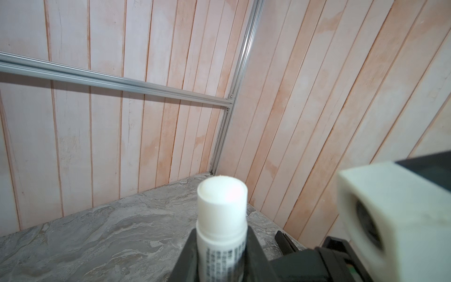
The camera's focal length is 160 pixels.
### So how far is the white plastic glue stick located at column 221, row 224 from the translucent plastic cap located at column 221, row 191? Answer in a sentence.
The distance from the white plastic glue stick located at column 221, row 224 to the translucent plastic cap located at column 221, row 191 is 0.013 metres.

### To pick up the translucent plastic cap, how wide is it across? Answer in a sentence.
The estimated width of the translucent plastic cap is 0.022 metres.

